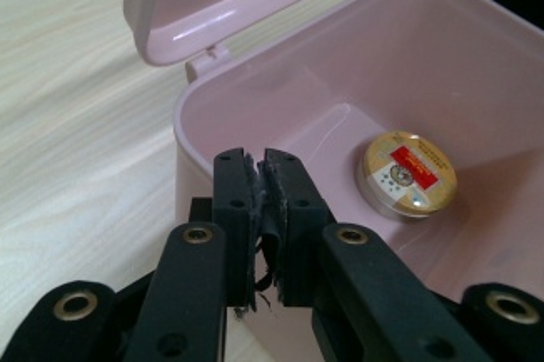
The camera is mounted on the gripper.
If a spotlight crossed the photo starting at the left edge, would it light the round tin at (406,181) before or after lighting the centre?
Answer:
After.
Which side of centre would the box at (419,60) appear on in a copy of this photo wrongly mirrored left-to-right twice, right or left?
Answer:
Right.
